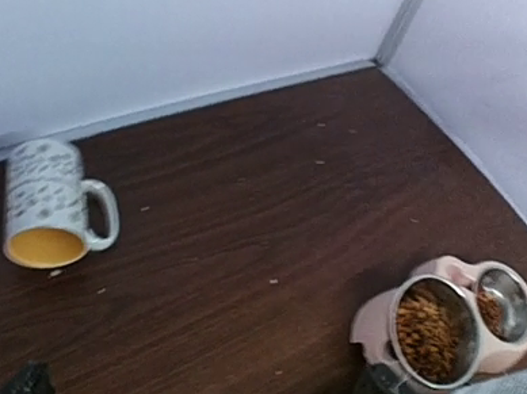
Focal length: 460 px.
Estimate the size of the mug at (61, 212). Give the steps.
True span ≈ 13.5 cm
Endpoints: (61, 142), (61, 266)
Apparent span = 266 - 142 = 124 px
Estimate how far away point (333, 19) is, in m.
0.777
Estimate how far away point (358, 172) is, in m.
0.677
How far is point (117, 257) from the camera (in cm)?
50.1
